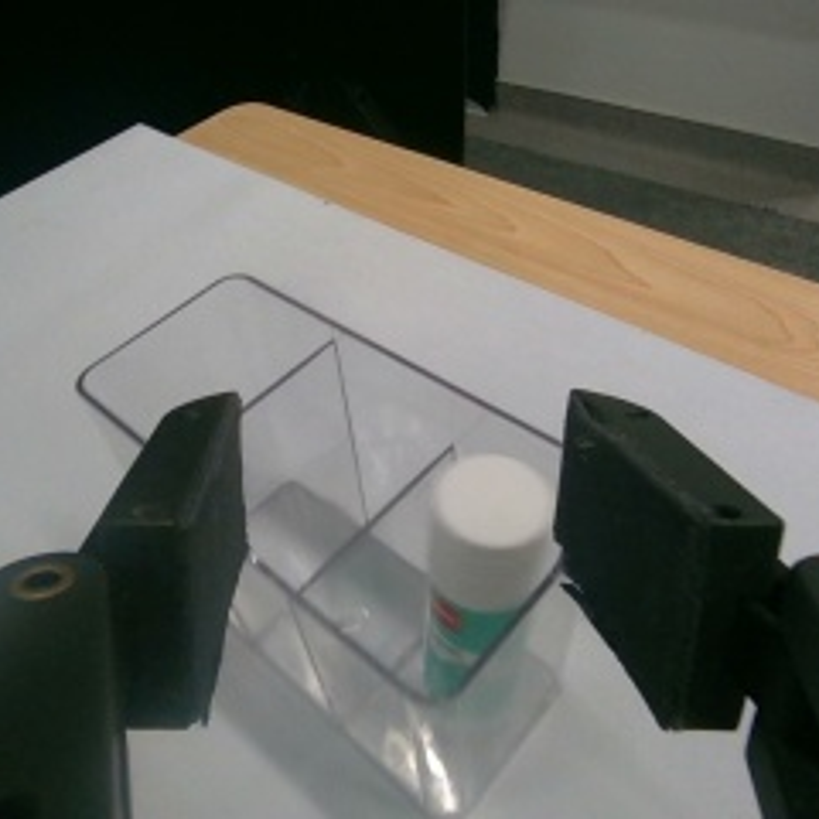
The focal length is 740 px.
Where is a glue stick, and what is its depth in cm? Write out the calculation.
Position in the image: (489, 493)
Edge pixels: (432, 573), (541, 578)
Span in the image = sqrt((541 - 432)**2 + (578 - 573)**2) = 109 px
Actual span ~ 2.3 cm
Distance from the camera = focal length * actual span / span in the image = 740 * 2.3 / 109 = 15.6 cm
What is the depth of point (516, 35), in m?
1.66
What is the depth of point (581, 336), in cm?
33.5
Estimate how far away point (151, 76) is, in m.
0.86
